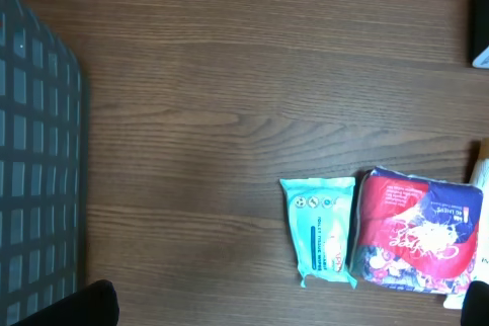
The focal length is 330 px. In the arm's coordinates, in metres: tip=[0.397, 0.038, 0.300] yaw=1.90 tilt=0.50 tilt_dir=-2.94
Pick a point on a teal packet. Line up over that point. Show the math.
Teal packet: at (319, 196)
Where the gripper would land: (266, 220)
Error right in the picture ≈ 0.061 m
Error up in the picture ≈ 0.029 m
Picture right, in the arm's axes = (cos(yaw), sin(yaw)) = (cos(1.90), sin(1.90)) = (-0.323, 0.946)
Picture up, in the arm's axes = (-sin(yaw), cos(yaw)) = (-0.946, -0.323)
Move = error right × picture right + error up × picture up = 0.061 × (-0.323, 0.946) + 0.029 × (-0.946, -0.323) = (-0.047, 0.048) m
Target = tip + move = (0.397, 0.038) + (-0.047, 0.048) = (0.350, 0.086) m
Length of the move = √((-0.047)² + 0.048²) = 0.067 m
Lined up before moving (within 0.02 m)? 0.067 ≥ 0.02, so no
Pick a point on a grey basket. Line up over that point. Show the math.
Grey basket: at (22, 133)
Where the gripper would land: (266, 220)
Error right in the picture ≈ -0.193 m
Error up in the picture ≈ 0.078 m
Picture right, in the arm's axes = (cos(yaw), sin(yaw)) = (cos(1.90), sin(1.90)) = (-0.323, 0.946)
Picture up, in the arm's axes = (-sin(yaw), cos(yaw)) = (-0.946, -0.323)
Move = error right × picture right + error up × picture up = -0.193 × (-0.323, 0.946) + 0.078 × (-0.946, -0.323) = (-0.011, -0.208) m
Target = tip + move = (0.397, 0.038) + (-0.011, -0.208) = (0.386, -0.170) m
Length of the move = √((-0.011)² + (-0.208)²) = 0.208 m
Lined up before moving (within 0.02 m)? 0.208 ≥ 0.02, so no
